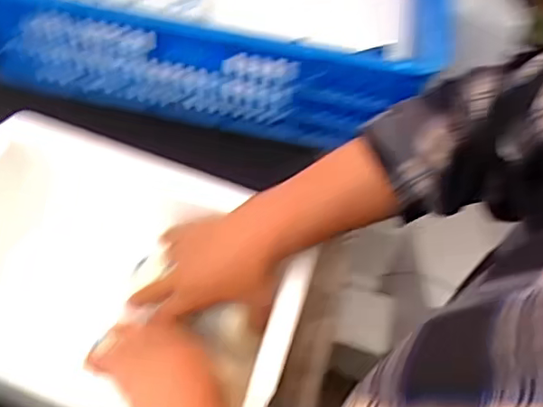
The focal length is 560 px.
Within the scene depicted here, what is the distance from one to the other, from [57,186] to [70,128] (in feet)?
0.200

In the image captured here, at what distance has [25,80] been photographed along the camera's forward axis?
741 mm

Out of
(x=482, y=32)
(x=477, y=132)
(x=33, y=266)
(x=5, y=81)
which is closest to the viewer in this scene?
(x=477, y=132)

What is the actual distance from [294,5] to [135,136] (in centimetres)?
37.4

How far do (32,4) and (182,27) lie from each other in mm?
190

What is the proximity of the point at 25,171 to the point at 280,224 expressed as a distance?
10.34 inches

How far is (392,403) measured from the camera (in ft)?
1.028

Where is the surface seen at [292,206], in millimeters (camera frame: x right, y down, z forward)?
(15, 1, 465)

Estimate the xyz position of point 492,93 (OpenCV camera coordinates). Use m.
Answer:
(0.160, -0.082, 0.422)

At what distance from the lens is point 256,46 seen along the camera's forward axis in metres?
0.637

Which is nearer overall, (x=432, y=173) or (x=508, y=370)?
(x=508, y=370)

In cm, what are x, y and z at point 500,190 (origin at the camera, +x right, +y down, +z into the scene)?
(17.0, -1.1, 44.1)

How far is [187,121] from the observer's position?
30.31 inches

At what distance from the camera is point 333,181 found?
17.54 inches

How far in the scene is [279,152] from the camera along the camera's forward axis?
2.508ft

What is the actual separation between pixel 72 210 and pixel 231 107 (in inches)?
10.81

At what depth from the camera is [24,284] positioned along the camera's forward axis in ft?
1.774

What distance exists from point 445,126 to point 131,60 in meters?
0.438

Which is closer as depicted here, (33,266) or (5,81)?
(33,266)

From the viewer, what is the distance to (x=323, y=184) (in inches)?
17.63

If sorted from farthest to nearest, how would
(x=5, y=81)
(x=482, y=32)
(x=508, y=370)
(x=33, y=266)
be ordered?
(x=482, y=32), (x=5, y=81), (x=33, y=266), (x=508, y=370)

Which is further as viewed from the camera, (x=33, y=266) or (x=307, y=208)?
(x=33, y=266)

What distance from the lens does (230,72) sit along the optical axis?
684 millimetres
